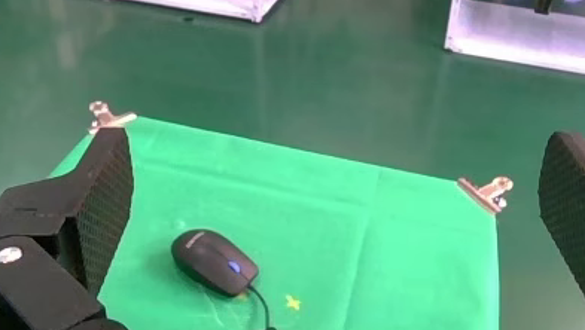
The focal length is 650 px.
Who's closer to the camera, the mouse near x=213, y=262 or the point at x=271, y=73?
1: the mouse near x=213, y=262
2: the point at x=271, y=73
1
Would you say the point at x=535, y=127 or the point at x=319, y=28 is farther from the camera?
1: the point at x=319, y=28
2: the point at x=535, y=127
1
how much further is the point at x=148, y=37 than the point at x=494, y=162 from the cam
1: 0.14 m
2: 0.26 m
3: 0.50 m
3
What's the depth of the point at x=21, y=31 in this frame?
1: 1.09 m
2: 2.34 m
2
Along the viewing direction, how far away is the point at x=579, y=40?
1: 2.41 m
2: 1.20 m
3: 0.30 m
4: 0.60 m
1
